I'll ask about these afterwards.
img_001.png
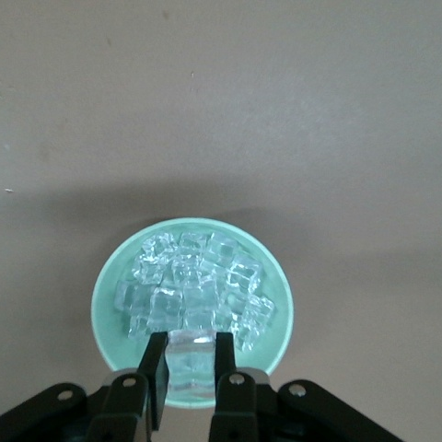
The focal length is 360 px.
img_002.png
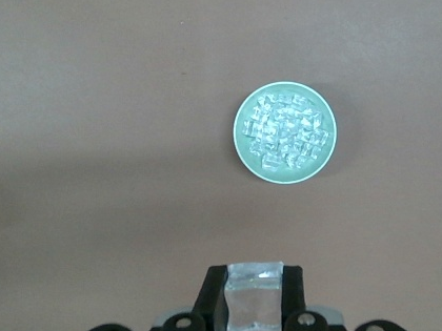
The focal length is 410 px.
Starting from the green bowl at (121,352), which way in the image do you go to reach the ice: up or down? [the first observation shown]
up
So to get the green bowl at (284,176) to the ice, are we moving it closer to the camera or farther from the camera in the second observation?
closer
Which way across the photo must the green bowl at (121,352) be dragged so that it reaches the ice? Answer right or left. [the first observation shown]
right
